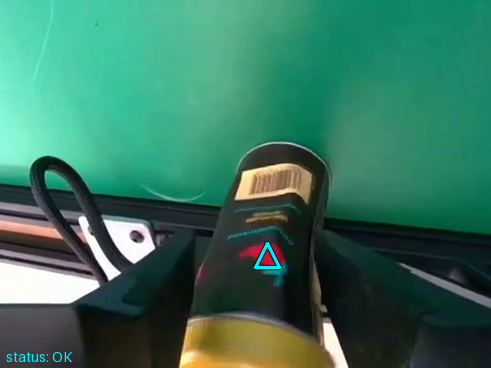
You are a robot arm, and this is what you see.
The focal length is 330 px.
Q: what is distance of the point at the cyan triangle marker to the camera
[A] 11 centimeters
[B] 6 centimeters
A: A
